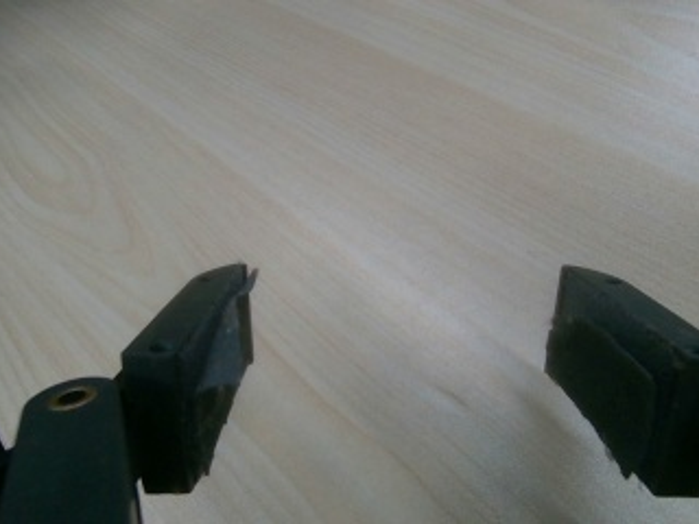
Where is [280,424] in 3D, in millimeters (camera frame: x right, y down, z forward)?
(-19, 45, 131)

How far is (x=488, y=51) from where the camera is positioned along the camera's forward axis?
18.8 centimetres

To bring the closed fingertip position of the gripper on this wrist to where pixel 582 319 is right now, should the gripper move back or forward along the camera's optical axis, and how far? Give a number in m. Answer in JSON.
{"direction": "back", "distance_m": 0.026}

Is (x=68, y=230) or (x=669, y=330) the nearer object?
(x=669, y=330)

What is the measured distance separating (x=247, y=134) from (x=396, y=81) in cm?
6.3

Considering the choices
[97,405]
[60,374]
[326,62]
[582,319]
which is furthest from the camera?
[326,62]

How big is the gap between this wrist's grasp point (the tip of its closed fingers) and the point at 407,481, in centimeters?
4.7

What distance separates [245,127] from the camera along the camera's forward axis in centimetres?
19.2

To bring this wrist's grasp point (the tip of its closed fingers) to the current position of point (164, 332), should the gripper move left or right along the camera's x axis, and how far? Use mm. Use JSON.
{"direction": "left", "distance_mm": 38}

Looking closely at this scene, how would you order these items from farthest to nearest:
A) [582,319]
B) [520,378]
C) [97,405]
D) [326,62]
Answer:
[326,62], [520,378], [582,319], [97,405]

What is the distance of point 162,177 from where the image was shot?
18.7 cm

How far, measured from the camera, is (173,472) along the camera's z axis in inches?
2.66

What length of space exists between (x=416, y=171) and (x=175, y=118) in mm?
109

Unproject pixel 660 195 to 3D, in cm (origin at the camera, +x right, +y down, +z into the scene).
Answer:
(9.5, -2.0, 14.3)

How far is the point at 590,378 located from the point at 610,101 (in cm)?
12.1

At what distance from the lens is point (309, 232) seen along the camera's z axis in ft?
0.528

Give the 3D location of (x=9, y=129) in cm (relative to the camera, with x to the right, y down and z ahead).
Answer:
(-15.8, -6.2, 22.1)

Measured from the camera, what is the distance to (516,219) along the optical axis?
0.148 meters

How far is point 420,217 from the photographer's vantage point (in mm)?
155

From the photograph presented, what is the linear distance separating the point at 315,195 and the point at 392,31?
90 millimetres

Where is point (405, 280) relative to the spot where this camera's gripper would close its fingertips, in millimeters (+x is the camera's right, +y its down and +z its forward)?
(6, -3, 33)

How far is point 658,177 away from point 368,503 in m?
0.129

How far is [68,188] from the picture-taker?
194 mm

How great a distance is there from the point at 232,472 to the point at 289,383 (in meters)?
0.028

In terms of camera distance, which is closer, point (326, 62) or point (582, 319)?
point (582, 319)

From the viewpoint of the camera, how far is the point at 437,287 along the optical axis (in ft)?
0.466

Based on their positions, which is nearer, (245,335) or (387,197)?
(245,335)
